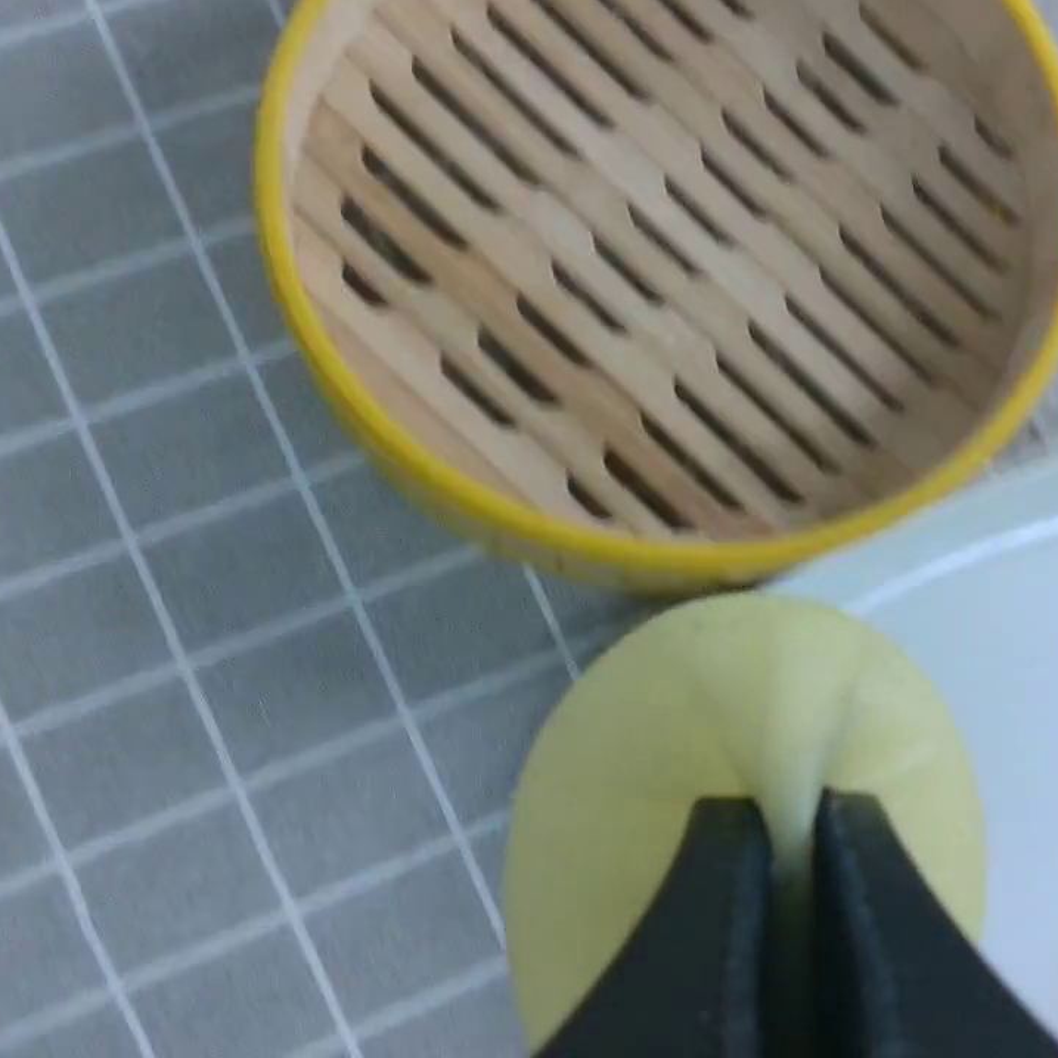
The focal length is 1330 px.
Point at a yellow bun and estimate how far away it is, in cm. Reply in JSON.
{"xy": [754, 698], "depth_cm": 11.8}
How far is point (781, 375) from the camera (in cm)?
37.7
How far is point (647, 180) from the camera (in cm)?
37.8
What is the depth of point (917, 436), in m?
0.38
